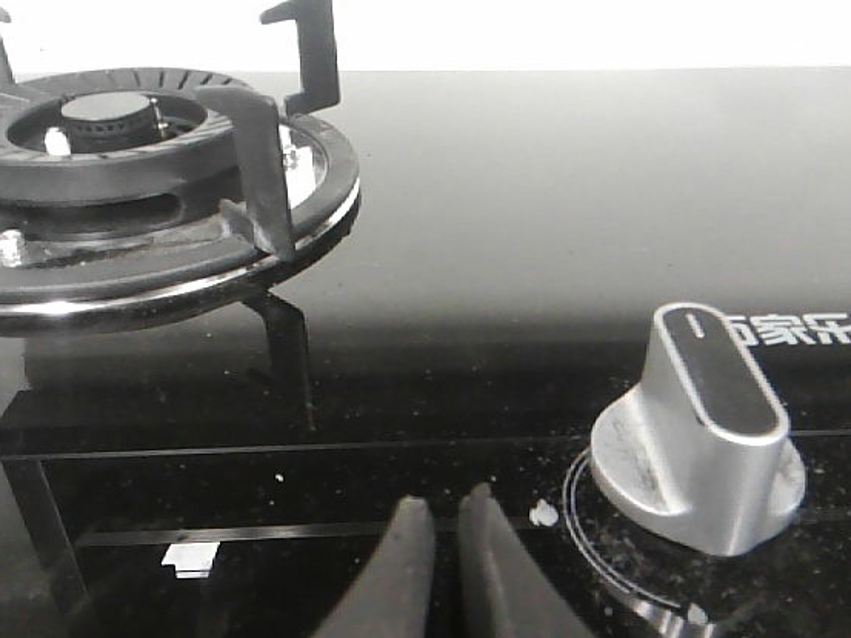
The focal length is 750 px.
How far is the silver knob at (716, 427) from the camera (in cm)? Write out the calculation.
Actual span ≈ 3.8 cm
Endpoints: (659, 533), (753, 360)
Span in the image = sqrt((753 - 659)^2 + (533 - 360)^2) = 197 px
Distance = focal length * actual span / span in the image = 750 * 3.8 / 197 = 14.5 cm
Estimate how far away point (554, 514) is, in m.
0.165
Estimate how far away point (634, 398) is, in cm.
16.5
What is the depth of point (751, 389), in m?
0.137
